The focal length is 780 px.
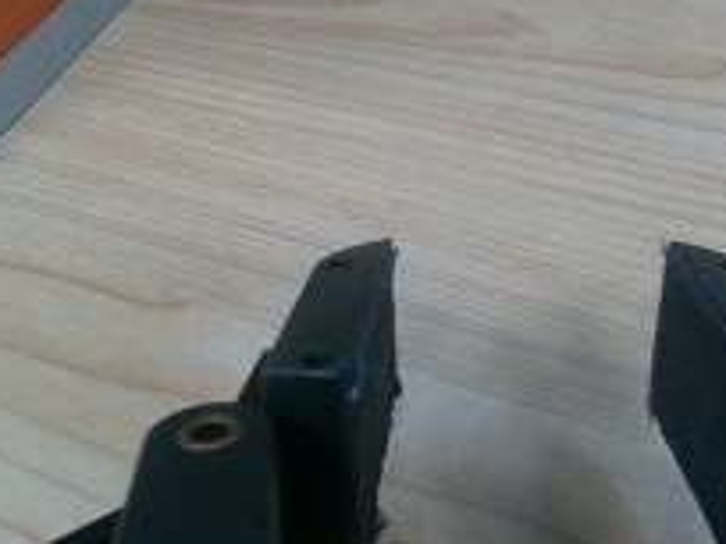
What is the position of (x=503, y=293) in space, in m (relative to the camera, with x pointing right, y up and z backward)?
(0.026, -0.004, -0.138)

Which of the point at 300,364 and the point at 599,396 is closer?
the point at 300,364

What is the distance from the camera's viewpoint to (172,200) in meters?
0.157

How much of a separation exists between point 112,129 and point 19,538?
3.34 inches

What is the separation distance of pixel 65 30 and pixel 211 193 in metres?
0.056

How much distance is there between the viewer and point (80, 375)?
0.137 meters

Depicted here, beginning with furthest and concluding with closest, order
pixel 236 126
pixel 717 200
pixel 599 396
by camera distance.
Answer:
pixel 236 126 → pixel 717 200 → pixel 599 396

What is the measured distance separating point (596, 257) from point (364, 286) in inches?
2.59

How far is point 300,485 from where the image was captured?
7.6 cm

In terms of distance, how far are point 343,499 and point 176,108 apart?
118mm

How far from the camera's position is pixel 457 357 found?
0.131 meters

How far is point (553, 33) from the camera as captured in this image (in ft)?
0.579

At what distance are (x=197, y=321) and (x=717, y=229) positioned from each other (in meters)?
0.098

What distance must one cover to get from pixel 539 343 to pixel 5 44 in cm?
12.2

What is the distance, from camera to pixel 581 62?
0.170 metres

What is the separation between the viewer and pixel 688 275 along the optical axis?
0.088m

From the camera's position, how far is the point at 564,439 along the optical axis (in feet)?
0.398

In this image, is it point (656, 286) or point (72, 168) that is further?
point (72, 168)

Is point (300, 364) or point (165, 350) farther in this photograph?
point (165, 350)

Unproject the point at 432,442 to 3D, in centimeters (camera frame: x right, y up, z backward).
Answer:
(1.1, -2.7, -12.4)

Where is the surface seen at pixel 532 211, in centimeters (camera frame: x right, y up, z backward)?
(3.3, 1.2, -14.8)

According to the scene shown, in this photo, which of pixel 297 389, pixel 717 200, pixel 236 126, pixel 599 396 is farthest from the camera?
pixel 236 126

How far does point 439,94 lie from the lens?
16.8 cm
